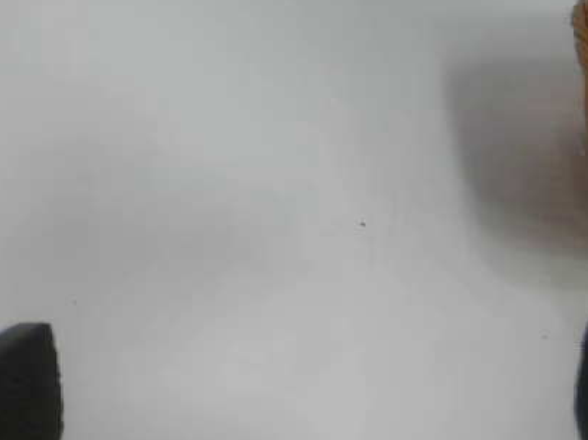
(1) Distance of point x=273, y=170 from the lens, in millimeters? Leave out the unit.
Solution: 494
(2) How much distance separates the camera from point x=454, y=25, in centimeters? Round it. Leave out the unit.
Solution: 59
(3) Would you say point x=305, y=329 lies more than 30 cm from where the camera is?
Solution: Yes.
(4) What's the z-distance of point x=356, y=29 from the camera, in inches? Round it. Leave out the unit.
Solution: 23
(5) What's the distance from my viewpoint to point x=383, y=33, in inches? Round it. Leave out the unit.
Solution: 23
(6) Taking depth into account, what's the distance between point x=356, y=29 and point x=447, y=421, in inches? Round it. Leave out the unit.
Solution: 13
